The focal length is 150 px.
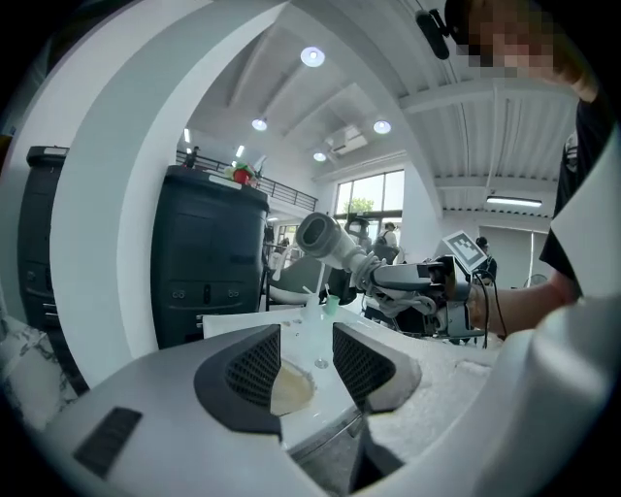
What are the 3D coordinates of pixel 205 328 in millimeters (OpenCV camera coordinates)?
(-341, 260, 392)

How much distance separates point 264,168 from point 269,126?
5.551 ft

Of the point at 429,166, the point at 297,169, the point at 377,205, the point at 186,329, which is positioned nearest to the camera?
the point at 186,329

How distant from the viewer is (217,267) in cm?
56.3

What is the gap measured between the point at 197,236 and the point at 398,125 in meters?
2.17

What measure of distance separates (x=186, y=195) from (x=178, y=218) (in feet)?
0.32

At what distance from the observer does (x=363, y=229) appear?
138.6 centimetres

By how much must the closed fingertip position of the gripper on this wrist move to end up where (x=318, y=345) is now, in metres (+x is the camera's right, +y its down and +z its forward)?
(0.040, 0.398, 0.515)

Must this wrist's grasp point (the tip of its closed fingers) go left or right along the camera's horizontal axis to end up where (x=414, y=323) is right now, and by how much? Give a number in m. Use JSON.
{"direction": "right", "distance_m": 0.161}

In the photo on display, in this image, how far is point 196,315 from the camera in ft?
1.65

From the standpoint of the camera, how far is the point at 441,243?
0.19m

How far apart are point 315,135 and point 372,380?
6598mm

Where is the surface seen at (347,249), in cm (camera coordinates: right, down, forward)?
(6.6, 0.0, 24.2)

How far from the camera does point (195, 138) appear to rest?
3799mm

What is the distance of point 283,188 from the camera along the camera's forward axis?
6355mm

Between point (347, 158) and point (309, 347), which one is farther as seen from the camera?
point (347, 158)

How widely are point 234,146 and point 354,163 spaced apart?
4796mm

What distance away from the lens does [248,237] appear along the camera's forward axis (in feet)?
2.16

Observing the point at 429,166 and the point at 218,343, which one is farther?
the point at 429,166

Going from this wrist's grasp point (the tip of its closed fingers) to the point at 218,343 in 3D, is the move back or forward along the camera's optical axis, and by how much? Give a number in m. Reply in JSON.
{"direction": "back", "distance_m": 0.040}

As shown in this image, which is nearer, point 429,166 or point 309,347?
point 309,347

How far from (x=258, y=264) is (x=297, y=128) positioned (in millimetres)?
6027

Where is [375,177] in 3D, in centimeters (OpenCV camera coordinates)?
(278.5, -305.8, 548.7)

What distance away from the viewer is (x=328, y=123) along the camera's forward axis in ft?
13.60

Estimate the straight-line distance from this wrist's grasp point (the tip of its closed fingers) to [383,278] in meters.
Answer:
0.13

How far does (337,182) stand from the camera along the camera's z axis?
6.86 m

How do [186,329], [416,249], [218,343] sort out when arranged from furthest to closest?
[416,249]
[186,329]
[218,343]
